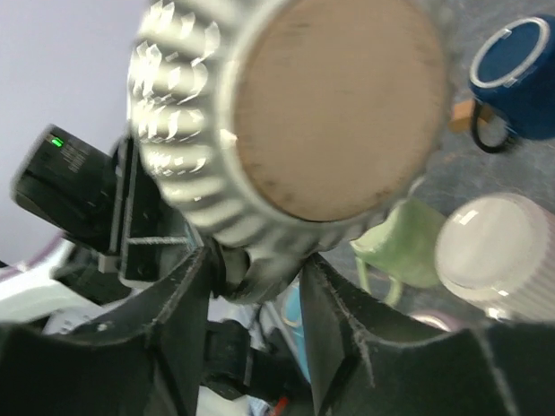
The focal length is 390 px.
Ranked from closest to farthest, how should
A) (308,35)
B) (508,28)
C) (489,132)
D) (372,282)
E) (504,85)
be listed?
(308,35) → (504,85) → (508,28) → (489,132) → (372,282)

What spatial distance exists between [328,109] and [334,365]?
2.31 inches

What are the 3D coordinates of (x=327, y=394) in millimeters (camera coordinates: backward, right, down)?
(-84, 11, 40)

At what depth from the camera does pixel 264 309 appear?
0.69 m

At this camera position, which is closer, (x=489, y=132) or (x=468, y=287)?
(x=468, y=287)

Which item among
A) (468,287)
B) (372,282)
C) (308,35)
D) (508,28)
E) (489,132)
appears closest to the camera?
(308,35)

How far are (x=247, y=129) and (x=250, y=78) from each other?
0.01 meters

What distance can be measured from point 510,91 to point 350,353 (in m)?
0.37

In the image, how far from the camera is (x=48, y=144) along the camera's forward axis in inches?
9.96

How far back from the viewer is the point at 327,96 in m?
0.10

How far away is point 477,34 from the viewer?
55.2 cm

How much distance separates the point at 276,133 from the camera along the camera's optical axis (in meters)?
0.10

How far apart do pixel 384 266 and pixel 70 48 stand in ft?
1.96

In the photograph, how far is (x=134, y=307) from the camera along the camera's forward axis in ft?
0.28

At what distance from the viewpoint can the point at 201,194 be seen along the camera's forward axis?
0.325ft

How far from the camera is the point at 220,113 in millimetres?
89

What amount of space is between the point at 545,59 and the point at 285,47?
13.41 inches

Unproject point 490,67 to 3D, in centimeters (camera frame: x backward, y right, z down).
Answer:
(-37.4, 20.1, -13.2)

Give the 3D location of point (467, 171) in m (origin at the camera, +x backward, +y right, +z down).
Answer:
(-0.457, 0.219, -0.042)

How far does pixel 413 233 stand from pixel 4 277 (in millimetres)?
426

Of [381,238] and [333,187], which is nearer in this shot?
[333,187]

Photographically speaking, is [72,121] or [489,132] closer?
[489,132]

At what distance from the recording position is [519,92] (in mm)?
351
